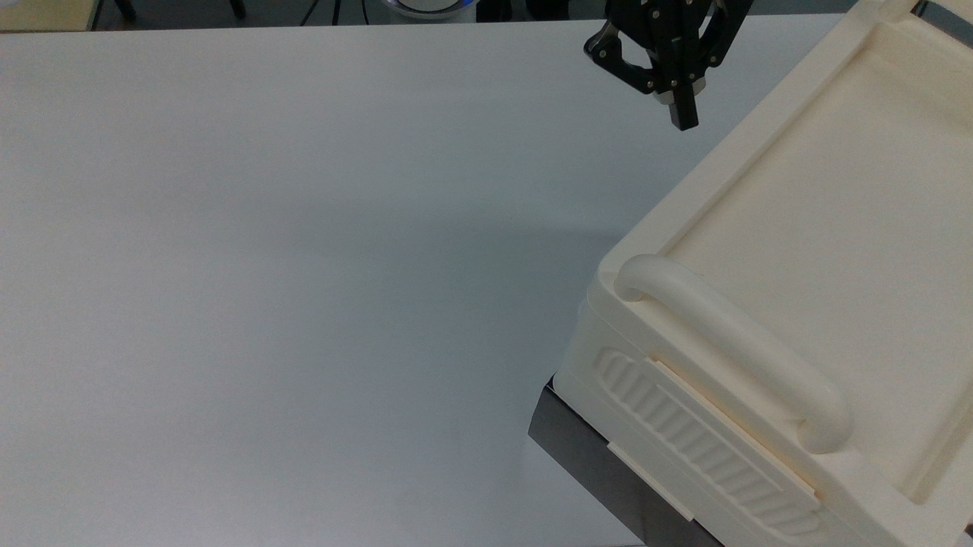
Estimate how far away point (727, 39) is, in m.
0.507
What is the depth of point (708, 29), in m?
0.520
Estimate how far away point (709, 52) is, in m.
0.512
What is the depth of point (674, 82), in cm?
52.0
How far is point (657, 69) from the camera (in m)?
0.531
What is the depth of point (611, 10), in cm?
48.9
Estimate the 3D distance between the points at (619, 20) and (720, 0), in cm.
7.8
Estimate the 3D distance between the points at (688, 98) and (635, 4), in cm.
8.9
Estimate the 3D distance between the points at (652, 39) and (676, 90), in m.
0.049
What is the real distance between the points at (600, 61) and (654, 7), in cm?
5.1
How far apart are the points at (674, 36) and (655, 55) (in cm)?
1.9
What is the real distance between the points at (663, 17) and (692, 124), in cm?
9.5
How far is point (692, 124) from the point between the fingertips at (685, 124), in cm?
1.2
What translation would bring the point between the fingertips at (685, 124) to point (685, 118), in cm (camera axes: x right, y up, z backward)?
-0.4, 0.2, 1.5
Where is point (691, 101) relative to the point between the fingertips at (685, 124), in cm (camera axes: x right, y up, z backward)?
-0.2, 1.3, 2.2
